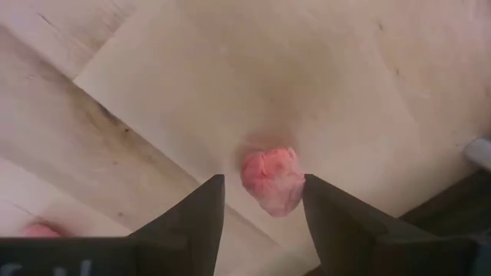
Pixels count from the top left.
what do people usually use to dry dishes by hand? A dish towel
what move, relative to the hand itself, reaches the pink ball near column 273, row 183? Right 0.3 centimetres, then down 0.2 centimetres, then forward 0.1 centimetres
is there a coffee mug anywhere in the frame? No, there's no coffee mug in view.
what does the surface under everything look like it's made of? Light wood, probably planks
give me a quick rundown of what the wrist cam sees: A small, lumpy pinkish-red object sits between two dark gripper fingers, on or just above a tan paper-like sheet. The sheet lies on a pale wooden surface, and part of another reddish thing shows at the lower left. The image is fairly blurry, with something dark at the right edge.
